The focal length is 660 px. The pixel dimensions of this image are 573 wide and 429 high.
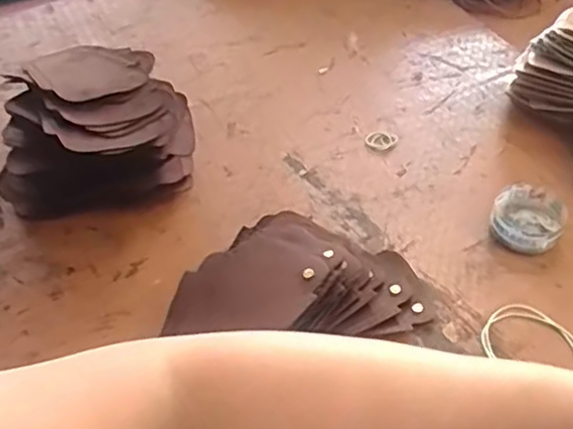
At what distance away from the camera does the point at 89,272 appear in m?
0.576

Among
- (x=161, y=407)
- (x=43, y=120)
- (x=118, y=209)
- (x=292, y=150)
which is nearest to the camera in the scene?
(x=161, y=407)

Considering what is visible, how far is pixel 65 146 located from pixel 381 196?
0.282 m

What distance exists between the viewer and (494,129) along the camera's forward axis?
2.291ft

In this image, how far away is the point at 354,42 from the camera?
2.689ft

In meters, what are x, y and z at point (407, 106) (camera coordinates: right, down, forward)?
(0.139, -0.125, 0.739)

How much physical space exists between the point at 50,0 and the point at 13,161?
0.396m

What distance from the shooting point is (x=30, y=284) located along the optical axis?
566mm

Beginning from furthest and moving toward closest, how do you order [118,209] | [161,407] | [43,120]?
[118,209]
[43,120]
[161,407]

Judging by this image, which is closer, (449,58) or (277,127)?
(277,127)

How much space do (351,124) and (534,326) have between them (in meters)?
0.296

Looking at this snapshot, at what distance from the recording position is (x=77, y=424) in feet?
0.932

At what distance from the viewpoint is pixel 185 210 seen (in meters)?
0.618

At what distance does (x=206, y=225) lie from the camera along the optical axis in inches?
23.80

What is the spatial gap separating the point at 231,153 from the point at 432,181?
20.7 centimetres

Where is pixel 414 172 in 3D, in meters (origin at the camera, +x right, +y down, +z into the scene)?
(0.130, -0.043, 0.655)

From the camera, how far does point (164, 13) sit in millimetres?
897

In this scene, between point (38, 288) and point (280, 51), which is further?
point (280, 51)

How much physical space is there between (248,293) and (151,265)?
117 millimetres

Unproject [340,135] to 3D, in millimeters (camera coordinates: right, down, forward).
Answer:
(59, -85, 695)

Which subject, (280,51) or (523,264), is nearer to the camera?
(523,264)

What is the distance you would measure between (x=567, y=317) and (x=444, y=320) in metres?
0.102

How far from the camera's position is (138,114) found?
1.865ft
